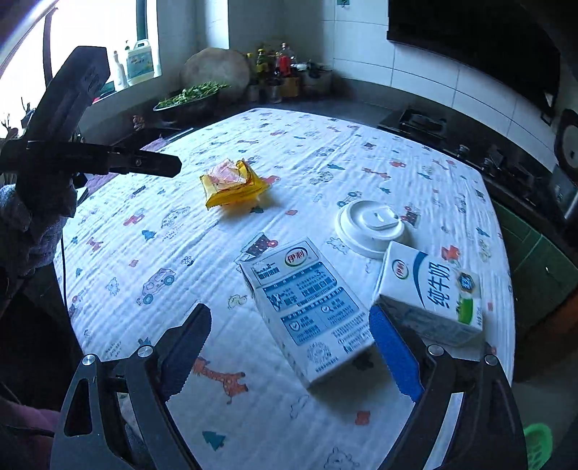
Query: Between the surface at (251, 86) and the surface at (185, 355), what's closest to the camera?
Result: the surface at (185, 355)
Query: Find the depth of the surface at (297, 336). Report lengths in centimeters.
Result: ~13.8 cm
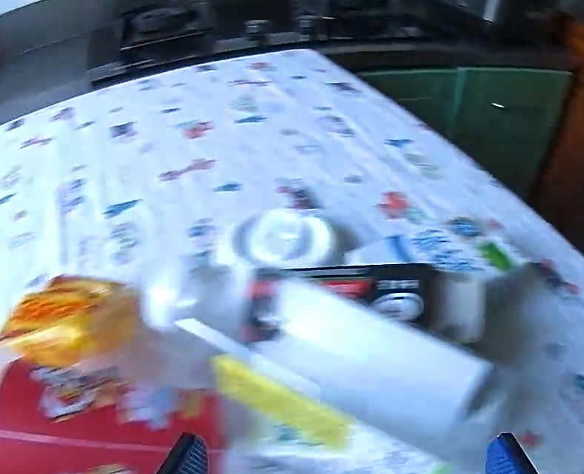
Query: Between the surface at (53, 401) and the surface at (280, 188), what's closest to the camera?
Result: the surface at (53, 401)
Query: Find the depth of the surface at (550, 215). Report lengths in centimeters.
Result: ~123.3 cm
